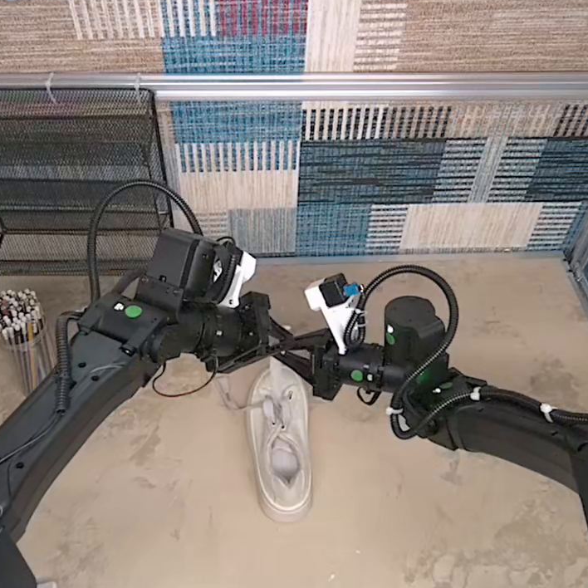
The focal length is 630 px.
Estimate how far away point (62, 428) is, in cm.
49.8
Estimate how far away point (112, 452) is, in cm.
98.0
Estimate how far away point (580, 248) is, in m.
1.23
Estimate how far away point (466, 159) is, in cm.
110.9
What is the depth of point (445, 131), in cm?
106.0
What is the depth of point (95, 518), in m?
0.91
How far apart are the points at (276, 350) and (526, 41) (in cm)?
61.7
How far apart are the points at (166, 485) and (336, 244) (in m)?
0.58
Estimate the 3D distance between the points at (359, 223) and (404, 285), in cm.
49.8
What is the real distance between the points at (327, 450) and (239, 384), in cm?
18.2
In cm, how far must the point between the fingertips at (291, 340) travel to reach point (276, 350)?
4.7
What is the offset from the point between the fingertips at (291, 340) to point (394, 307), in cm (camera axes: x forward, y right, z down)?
-5.4, 11.6, -4.0
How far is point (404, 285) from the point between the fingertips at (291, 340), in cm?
15.2
